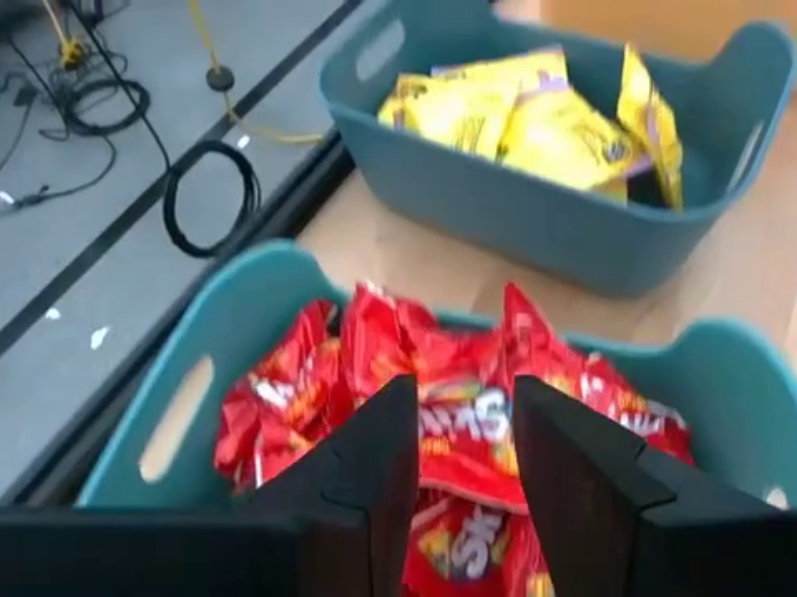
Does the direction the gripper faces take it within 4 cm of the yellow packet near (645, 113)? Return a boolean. false
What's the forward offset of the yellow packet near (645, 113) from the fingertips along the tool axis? 17.2 cm
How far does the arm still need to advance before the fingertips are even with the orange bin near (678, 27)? 26.1 cm
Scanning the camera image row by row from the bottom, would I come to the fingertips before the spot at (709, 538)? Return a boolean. false
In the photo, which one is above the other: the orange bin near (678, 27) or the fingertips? the orange bin near (678, 27)
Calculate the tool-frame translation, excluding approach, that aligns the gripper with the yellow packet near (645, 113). 9.3 cm to the right, 5.4 cm up
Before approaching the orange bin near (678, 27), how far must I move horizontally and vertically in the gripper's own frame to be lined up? 14.0 cm to the right, 10.3 cm up
